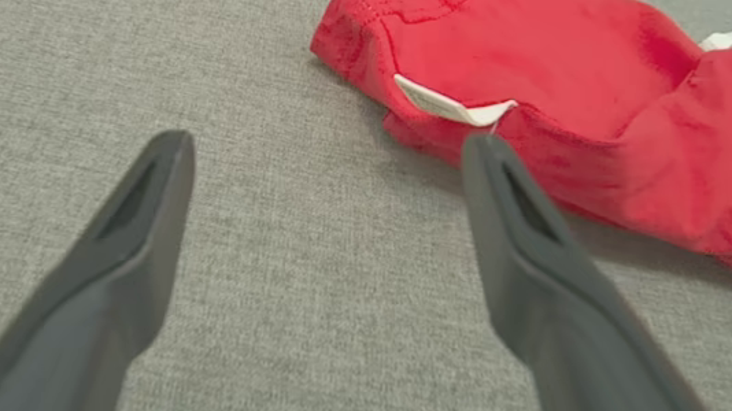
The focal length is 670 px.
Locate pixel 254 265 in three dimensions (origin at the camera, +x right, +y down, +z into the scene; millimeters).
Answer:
(-30, 16, 181)

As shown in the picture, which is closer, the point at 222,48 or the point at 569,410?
the point at 569,410

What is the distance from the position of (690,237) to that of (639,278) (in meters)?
0.020

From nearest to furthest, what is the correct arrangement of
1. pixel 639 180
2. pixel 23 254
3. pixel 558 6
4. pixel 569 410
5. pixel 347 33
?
pixel 569 410 < pixel 23 254 < pixel 639 180 < pixel 347 33 < pixel 558 6

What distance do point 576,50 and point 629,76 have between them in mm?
23

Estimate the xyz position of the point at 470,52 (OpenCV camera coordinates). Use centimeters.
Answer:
(3.9, -5.7, 24.6)

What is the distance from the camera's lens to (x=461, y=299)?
194 millimetres

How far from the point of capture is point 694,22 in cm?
35.7

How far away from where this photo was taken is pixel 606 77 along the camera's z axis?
0.261 meters

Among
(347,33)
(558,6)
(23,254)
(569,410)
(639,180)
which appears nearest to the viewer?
(569,410)

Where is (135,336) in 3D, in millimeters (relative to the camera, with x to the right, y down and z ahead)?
(-29, 16, 83)

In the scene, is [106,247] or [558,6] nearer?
[106,247]

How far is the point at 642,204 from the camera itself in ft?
0.659

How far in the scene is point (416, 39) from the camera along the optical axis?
0.782ft

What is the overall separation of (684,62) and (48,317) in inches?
10.65

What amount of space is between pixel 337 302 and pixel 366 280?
0.037 ft

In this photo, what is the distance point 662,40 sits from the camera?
0.917ft

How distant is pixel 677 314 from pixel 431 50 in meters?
0.115

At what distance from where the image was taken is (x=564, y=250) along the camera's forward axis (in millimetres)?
83

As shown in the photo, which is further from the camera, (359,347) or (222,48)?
(222,48)

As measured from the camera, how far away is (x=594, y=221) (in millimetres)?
225

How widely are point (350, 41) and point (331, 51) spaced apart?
0.012 metres

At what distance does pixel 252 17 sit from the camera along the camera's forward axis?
247mm
